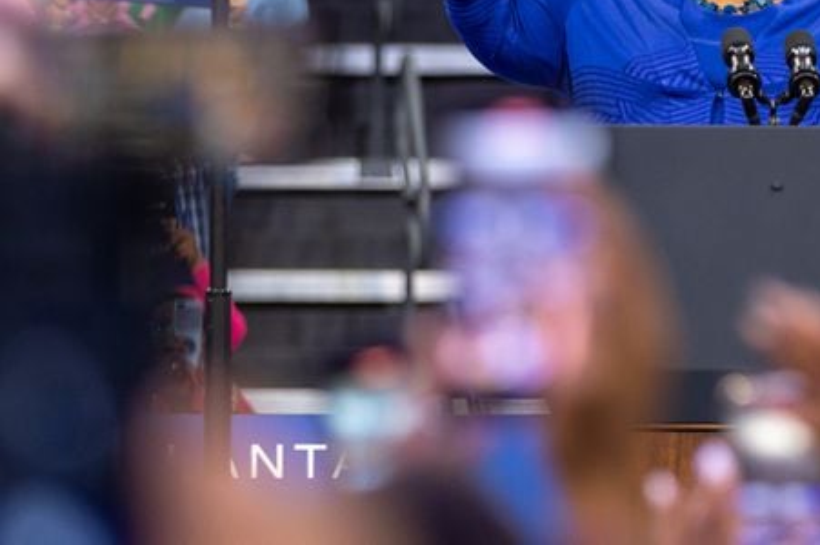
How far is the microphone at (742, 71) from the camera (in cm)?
996.9
